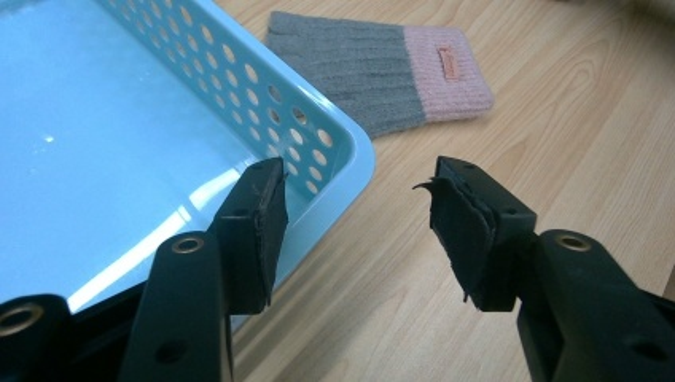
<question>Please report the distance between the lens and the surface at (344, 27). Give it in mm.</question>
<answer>The surface at (344, 27) sits about 256 mm away.</answer>
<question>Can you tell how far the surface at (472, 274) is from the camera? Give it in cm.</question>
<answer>Estimated at 8.4 cm.</answer>
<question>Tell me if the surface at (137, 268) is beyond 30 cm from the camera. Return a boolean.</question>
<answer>false</answer>
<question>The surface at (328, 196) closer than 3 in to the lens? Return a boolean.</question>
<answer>false</answer>
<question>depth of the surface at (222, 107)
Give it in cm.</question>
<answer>Somewhere near 20.4 cm.</answer>
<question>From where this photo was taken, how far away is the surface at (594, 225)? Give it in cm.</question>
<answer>The camera is 22.9 cm from the surface at (594, 225).</answer>
